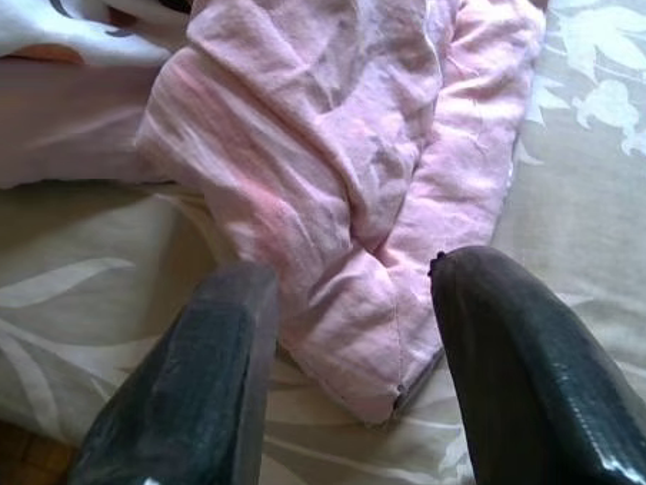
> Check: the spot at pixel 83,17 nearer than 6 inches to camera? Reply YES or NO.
NO
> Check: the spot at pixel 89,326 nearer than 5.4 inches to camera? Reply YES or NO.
NO
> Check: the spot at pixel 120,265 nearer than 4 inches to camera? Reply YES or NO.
NO
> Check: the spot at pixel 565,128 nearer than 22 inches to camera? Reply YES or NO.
YES
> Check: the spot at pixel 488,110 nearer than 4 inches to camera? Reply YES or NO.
NO
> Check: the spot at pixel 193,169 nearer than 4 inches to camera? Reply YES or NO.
NO
